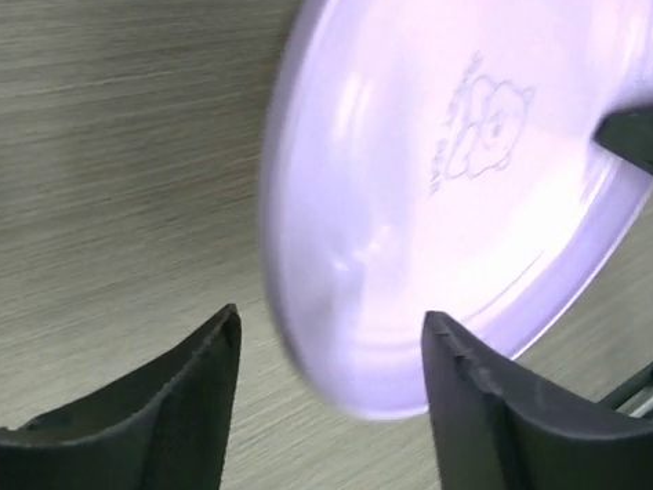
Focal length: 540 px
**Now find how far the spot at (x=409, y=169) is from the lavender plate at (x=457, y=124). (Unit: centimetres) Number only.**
2.1

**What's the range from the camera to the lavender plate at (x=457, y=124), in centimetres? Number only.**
15.8

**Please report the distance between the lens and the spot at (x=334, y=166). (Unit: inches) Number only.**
4.9

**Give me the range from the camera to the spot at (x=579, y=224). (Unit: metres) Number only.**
0.220

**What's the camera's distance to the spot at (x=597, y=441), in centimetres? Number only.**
5.0

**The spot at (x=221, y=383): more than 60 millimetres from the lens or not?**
Yep

